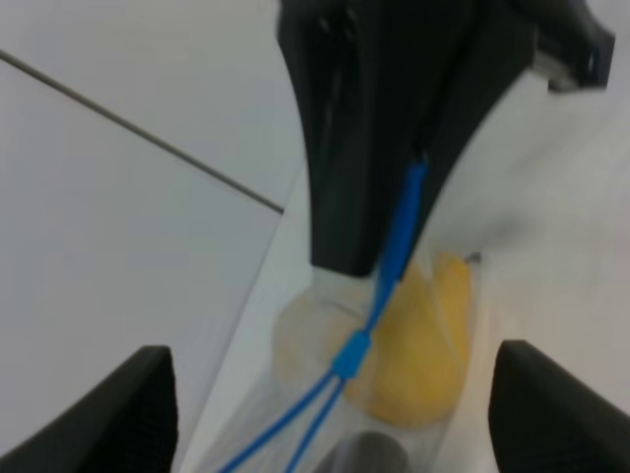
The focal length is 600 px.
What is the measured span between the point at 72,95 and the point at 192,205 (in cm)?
15.3

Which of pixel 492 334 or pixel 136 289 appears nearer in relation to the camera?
pixel 492 334

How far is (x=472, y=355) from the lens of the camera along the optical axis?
31.9 cm

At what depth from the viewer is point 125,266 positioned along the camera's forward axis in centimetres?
59.1

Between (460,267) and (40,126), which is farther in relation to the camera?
(40,126)

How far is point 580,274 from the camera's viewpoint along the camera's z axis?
0.938 ft

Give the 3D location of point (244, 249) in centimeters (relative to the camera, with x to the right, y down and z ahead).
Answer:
(-7.6, 1.8, 65.5)

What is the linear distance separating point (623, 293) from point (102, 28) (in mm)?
500

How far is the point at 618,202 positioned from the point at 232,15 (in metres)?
0.451

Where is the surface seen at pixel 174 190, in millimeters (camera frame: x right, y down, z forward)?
(-143, -44, 616)

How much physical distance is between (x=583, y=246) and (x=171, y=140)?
1.415 ft

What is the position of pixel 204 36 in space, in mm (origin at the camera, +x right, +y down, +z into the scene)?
(-110, -197, 607)

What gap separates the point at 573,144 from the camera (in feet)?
1.076

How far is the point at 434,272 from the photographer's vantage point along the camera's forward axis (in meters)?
0.373

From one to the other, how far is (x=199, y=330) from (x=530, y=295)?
39.9 cm

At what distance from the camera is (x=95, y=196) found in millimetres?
577

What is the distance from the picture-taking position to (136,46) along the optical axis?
58.2cm

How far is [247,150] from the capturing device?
0.642 m

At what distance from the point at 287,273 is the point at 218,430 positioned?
6.23 inches

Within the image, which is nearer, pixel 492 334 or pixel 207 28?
pixel 492 334

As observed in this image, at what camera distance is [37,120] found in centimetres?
55.4
